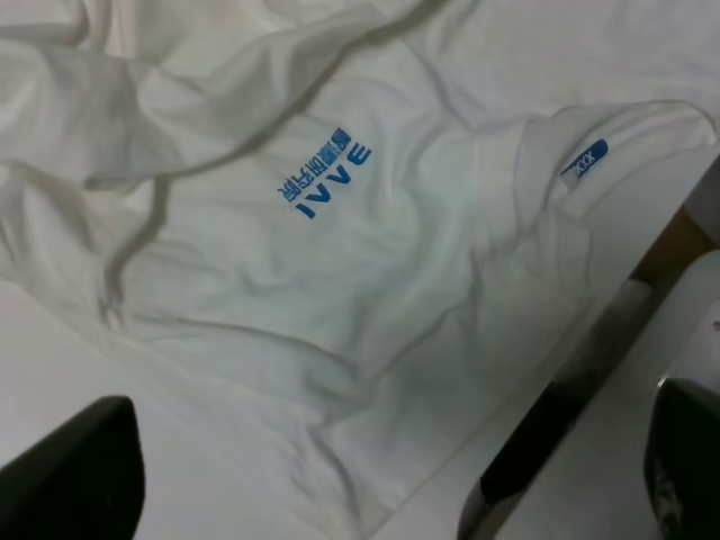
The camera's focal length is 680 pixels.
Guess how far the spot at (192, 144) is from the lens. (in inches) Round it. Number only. 13
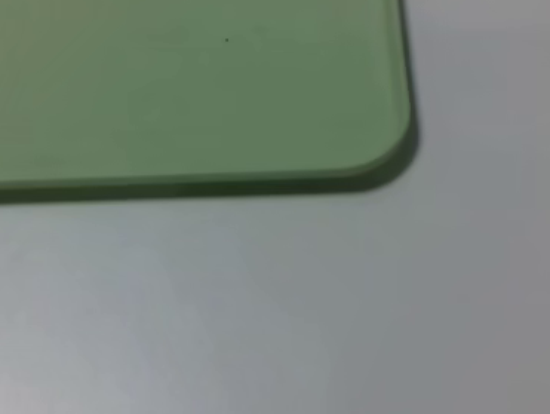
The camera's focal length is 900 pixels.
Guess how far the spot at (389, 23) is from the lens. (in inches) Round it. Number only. 17
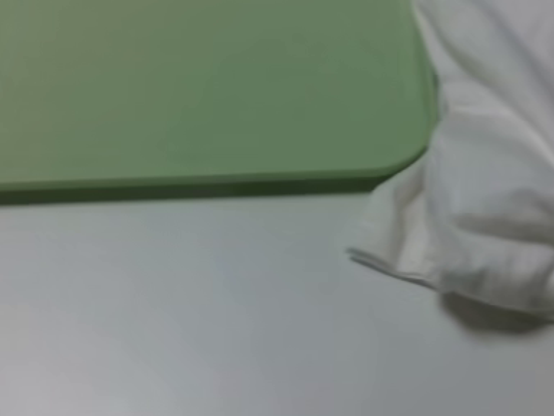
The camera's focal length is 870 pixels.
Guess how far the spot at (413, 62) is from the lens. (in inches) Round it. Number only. 17
